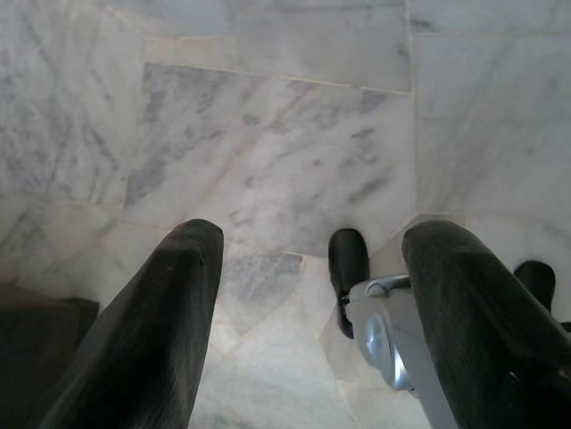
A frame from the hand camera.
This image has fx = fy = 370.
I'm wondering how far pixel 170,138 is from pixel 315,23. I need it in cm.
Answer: 35
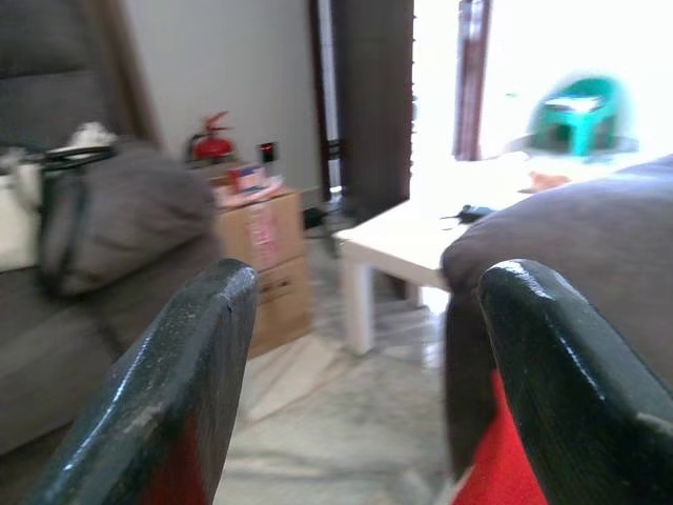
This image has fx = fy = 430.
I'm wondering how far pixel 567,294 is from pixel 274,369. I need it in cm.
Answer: 108
